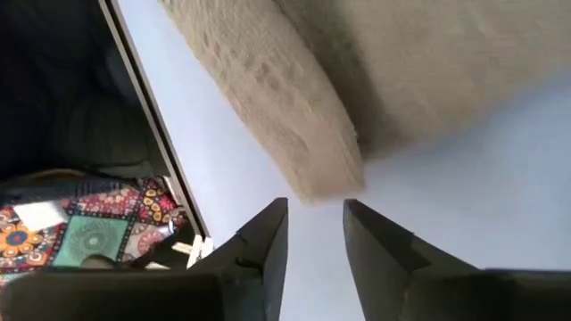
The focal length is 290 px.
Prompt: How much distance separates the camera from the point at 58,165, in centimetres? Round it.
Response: 58 cm.

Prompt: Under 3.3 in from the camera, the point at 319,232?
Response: No.

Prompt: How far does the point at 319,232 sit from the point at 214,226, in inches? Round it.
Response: 3 in.

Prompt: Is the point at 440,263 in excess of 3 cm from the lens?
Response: Yes.

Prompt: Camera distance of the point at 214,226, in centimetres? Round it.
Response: 20 cm.

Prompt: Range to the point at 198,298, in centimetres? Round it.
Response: 4 cm.

